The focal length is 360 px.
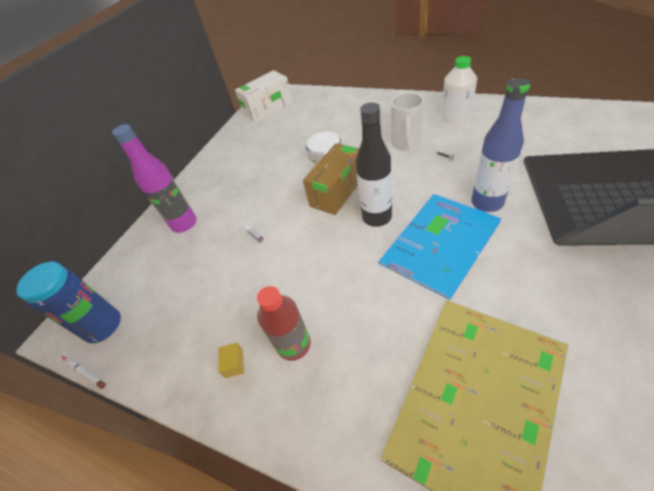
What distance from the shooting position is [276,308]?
17.81 inches

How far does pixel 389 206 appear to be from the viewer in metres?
0.66

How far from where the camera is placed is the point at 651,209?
0.41 m

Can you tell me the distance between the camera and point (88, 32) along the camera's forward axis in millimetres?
792

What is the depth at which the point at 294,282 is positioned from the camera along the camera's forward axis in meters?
0.64

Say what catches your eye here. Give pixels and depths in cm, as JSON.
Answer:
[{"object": "box", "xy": [332, 179], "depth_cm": 68.0}, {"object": "bottle", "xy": [282, 323], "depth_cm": 46.5}]

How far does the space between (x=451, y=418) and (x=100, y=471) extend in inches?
15.76

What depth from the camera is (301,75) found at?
2603mm

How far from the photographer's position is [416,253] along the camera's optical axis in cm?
62.4

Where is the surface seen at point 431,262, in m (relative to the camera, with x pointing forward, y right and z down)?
(0.607, 0.177, 0.029)

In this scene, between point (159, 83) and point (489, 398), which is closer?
point (489, 398)

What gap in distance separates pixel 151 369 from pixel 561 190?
77.4cm

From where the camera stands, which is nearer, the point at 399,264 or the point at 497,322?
the point at 497,322

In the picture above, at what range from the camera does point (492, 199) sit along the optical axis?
64.5 centimetres

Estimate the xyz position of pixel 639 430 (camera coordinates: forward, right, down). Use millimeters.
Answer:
(425, 370, 218)

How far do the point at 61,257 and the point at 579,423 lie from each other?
3.350ft

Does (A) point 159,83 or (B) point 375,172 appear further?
(A) point 159,83

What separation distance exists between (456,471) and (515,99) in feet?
1.63
